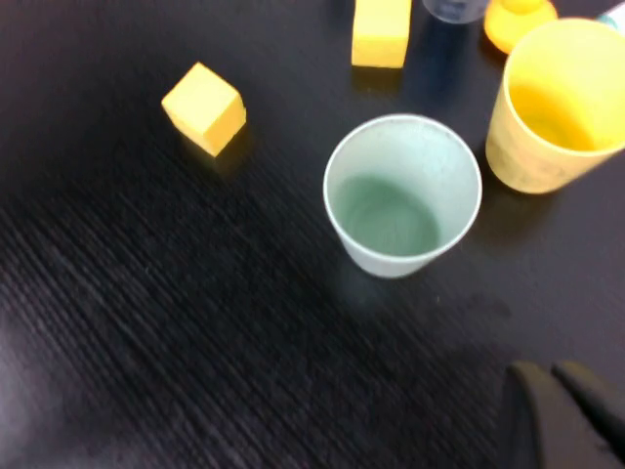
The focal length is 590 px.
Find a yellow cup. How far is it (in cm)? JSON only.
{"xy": [562, 102], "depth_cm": 41.4}
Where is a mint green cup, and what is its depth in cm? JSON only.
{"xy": [402, 194], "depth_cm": 40.2}
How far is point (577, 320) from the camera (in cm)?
39.0
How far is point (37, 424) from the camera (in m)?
0.373
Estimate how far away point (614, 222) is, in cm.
41.2
